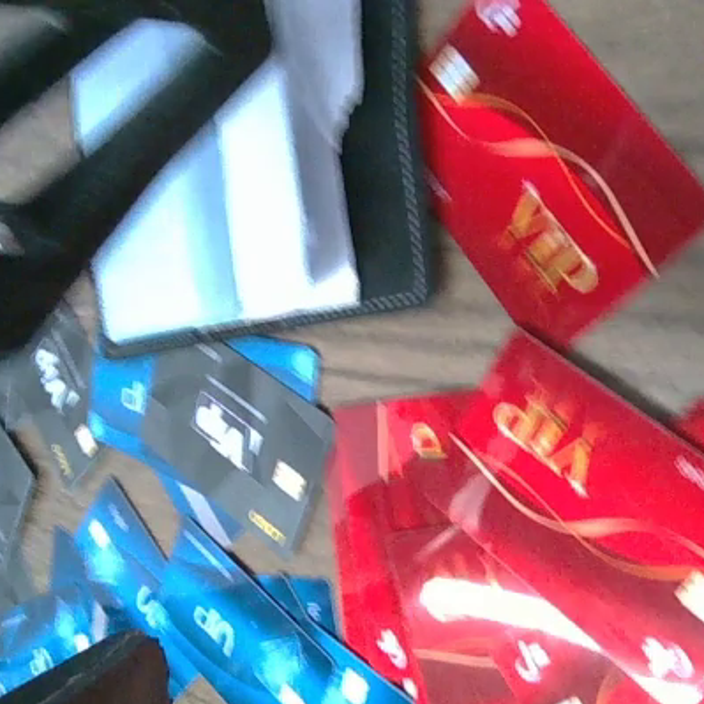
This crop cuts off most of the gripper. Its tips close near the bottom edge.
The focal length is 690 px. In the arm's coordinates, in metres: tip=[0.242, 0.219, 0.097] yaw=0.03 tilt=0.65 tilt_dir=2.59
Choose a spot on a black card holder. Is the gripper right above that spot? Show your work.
Black card holder: pixel (381, 154)
Going straight down, the gripper lands at: (644, 541)
Offset right in the image ≈ -0.071 m
Offset up in the image ≈ 0.097 m
Image right, in the arm's axes = (cos(yaw), sin(yaw)) = (cos(0.03), sin(0.03)) = (1.000, 0.030)
Image up, in the arm's axes = (-sin(yaw), cos(yaw)) = (-0.030, 1.000)
Move = offset right × image right + offset up × image up = -0.071 × (1.000, 0.030) + 0.097 × (-0.030, 1.000) = (-0.074, 0.095) m
Target = tip + move = (0.242, 0.219) + (-0.074, 0.095) = (0.168, 0.314) m
Length of the move = √((-0.074)² + 0.095²) = 0.120 m
Lined up (within 0.02 m)? 0.120 ≥ 0.02, so no
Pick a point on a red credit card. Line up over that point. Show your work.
Red credit card: pixel (563, 207)
Going straight down, the gripper lands at: (644, 541)
Offset right in the image ≈ -0.023 m
Offset up in the image ≈ 0.080 m
Image right, in the arm's axes = (cos(yaw), sin(yaw)) = (cos(0.03), sin(0.03)) = (1.000, 0.030)
Image up, in the arm's axes = (-sin(yaw), cos(yaw)) = (-0.030, 1.000)
Move = offset right × image right + offset up × image up = -0.023 × (1.000, 0.030) + 0.080 × (-0.030, 1.000) = (-0.025, 0.079) m
Target = tip + move = (0.242, 0.219) + (-0.025, 0.079) = (0.217, 0.298) m
Length of the move = √((-0.025)² + 0.079²) = 0.083 m
Already lined up (within 0.02 m)? 0.083 ≥ 0.02, so no
